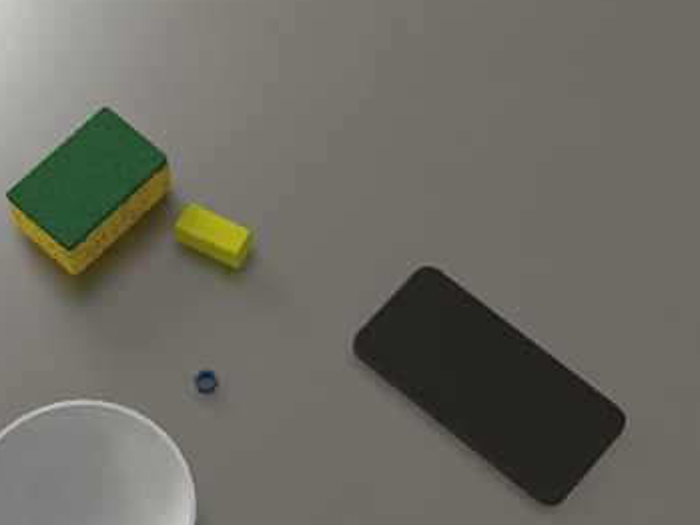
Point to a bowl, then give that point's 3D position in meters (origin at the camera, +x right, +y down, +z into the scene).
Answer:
(77, 513), at (-0.161, 0.148, 1.033)

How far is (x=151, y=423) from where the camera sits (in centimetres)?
101.8

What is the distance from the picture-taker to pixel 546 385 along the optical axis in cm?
107.3

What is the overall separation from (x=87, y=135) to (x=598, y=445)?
368mm

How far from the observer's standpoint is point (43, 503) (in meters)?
1.03

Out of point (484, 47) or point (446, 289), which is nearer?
point (446, 289)

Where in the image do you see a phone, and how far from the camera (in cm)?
(490, 385), 107.2 cm

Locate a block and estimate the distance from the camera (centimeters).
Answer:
(213,235), 109.8 centimeters

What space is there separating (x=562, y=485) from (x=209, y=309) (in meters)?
0.24

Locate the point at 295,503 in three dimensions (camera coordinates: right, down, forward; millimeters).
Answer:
(-32, 143, 1044)

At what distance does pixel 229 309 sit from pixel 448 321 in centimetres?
13.6

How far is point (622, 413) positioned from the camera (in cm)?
106.7

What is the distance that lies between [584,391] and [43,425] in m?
0.32

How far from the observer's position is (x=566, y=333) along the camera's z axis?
43.20 inches

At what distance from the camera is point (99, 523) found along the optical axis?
1.03 meters

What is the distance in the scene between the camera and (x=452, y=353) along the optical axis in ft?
3.54

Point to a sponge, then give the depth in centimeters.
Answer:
(89, 189), 108.8 centimeters

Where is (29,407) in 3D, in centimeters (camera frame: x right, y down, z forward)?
(-19.5, 8.9, 106.6)

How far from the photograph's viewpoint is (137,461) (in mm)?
1038
